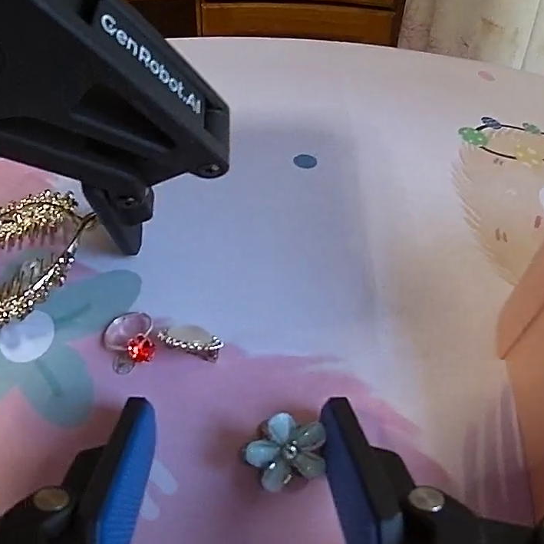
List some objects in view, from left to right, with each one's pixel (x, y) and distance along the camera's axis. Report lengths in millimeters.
1. silver ring: [124, 328], 148 mm
2. silver ring: [194, 340], 136 mm
3. blue flower ring: [285, 448], 115 mm

